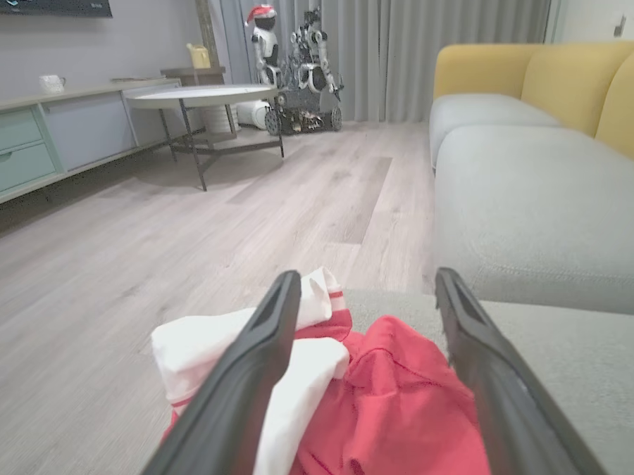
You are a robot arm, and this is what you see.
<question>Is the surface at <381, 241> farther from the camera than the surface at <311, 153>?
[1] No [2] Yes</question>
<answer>1</answer>
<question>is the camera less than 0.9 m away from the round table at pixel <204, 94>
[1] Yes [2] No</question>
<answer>2</answer>
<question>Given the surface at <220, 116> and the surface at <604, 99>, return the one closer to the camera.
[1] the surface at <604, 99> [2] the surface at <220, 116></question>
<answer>1</answer>
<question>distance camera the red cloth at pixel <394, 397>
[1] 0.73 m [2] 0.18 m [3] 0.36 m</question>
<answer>2</answer>
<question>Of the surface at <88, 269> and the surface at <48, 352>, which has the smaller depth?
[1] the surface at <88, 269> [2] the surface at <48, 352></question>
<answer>2</answer>
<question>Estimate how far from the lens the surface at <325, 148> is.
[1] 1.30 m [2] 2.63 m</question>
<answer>2</answer>
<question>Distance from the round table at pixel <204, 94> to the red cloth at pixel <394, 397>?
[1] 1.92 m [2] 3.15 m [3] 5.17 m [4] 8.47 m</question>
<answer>1</answer>
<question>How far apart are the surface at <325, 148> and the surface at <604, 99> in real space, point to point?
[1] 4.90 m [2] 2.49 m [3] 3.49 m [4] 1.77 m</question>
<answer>4</answer>
